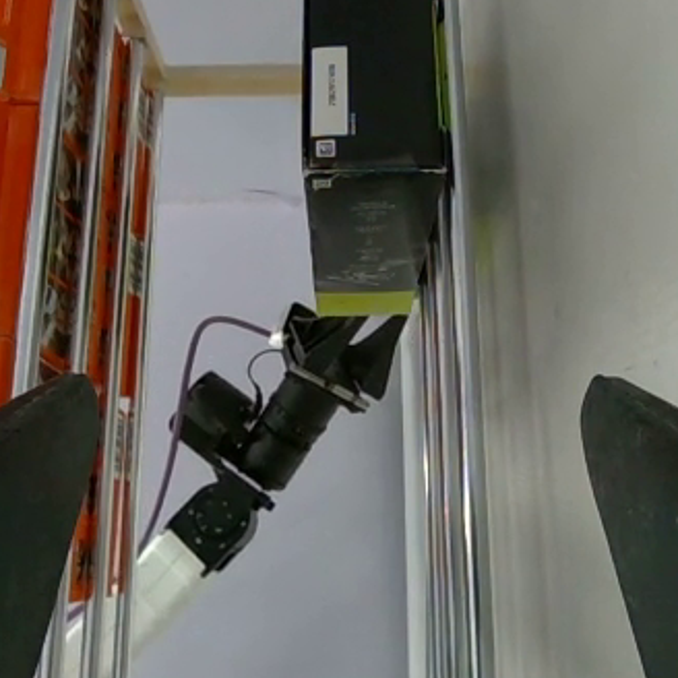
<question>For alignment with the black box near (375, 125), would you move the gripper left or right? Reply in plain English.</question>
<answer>Right, judging by the image.</answer>
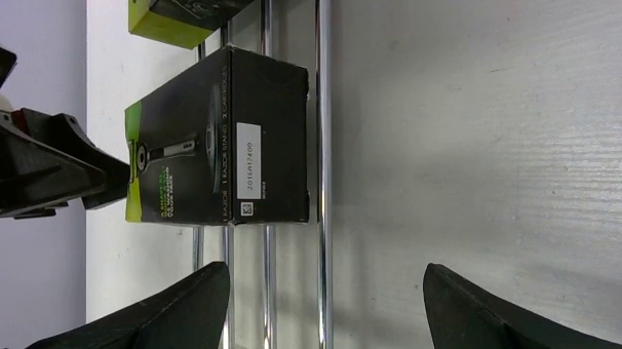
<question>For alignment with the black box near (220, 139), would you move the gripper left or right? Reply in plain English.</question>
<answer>Left, judging by the image.</answer>
